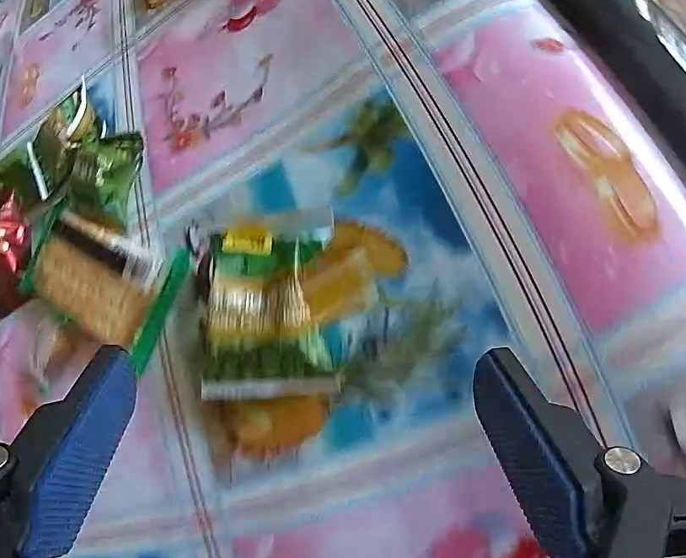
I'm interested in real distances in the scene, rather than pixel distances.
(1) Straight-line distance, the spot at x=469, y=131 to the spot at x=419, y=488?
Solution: Around 13.0 centimeters.
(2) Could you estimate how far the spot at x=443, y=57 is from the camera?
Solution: 19.7 centimeters, roughly.
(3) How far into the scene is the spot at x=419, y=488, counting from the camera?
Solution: The camera is 16.8 centimeters from the spot at x=419, y=488.
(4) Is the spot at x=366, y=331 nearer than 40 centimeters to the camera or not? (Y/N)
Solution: Y
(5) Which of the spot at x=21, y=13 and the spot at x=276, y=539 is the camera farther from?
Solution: The spot at x=21, y=13, it's more distant.
